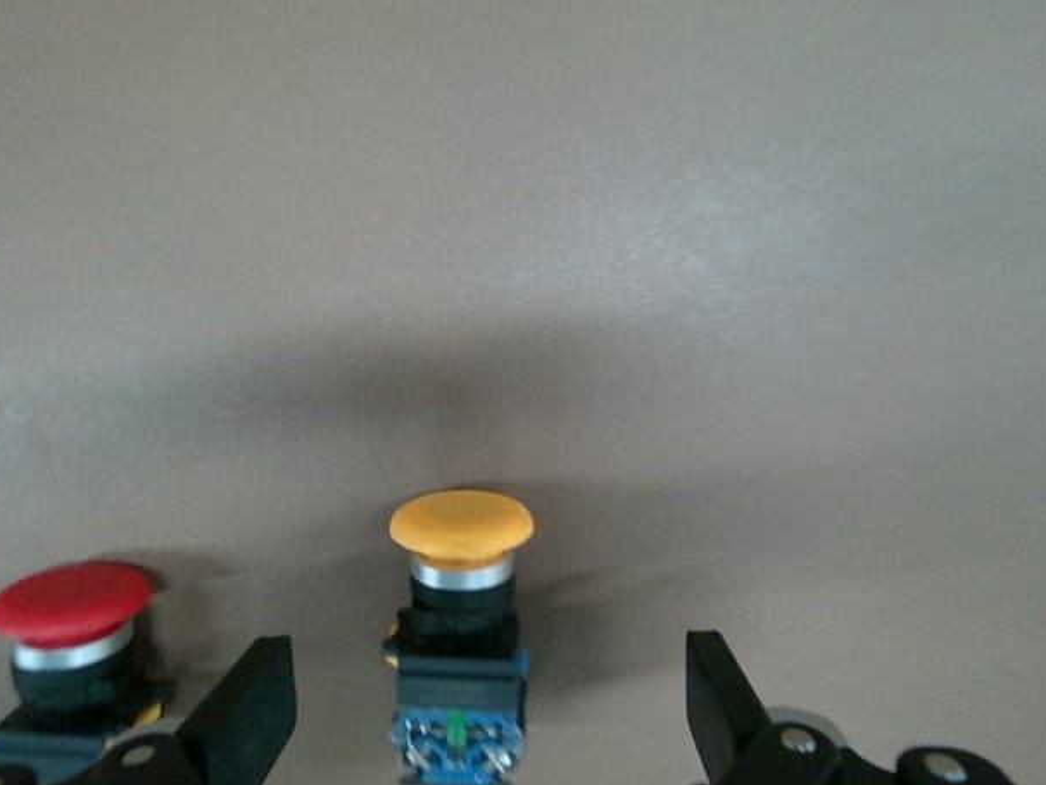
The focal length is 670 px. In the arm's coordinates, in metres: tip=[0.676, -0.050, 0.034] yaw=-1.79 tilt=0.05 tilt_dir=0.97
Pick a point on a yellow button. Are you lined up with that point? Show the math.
Yellow button: pixel (459, 635)
Going straight down, the gripper lands at: (498, 608)
Offset right in the image: about -0.011 m
Offset up in the image: about -0.007 m
Image right, in the arm's axes = (cos(yaw), sin(yaw)) = (cos(-1.79), sin(-1.79)) = (-0.217, -0.976)
Image up, in the arm's axes = (-sin(yaw), cos(yaw)) = (0.976, -0.217)
Move = offset right * image right + offset up * image up = -0.011 * (-0.217, -0.976) + (-0.007) * (0.976, -0.217) = (-0.004, 0.012) m
Target = tip + move = (0.676, -0.050) + (-0.004, 0.012) = (0.672, -0.038) m
Distance to move = sqrt((-0.004)^2 + 0.012^2) = 0.013 m
Lined up (within 0.02 m)? 0.013 < 0.02, so yes
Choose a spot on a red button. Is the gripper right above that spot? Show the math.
Red button: pixel (68, 651)
Going straight down, the gripper lands at: (498, 608)
Offset right in the image: about -0.121 m
Offset up in the image: about -0.012 m
Image right, in the arm's axes = (cos(yaw), sin(yaw)) = (cos(-1.79), sin(-1.79)) = (-0.217, -0.976)
Image up, in the arm's axes = (-sin(yaw), cos(yaw)) = (0.976, -0.217)
Move = offset right * image right + offset up * image up = -0.121 * (-0.217, -0.976) + (-0.012) * (0.976, -0.217) = (0.015, 0.121) m
Target = tip + move = (0.676, -0.050) + (0.015, 0.121) = (0.691, 0.071) m
Distance to move = sqrt(0.015^2 + 0.121^2) = 0.122 m
Lined up (within 0.02 m)? 0.122 >= 0.02, so no
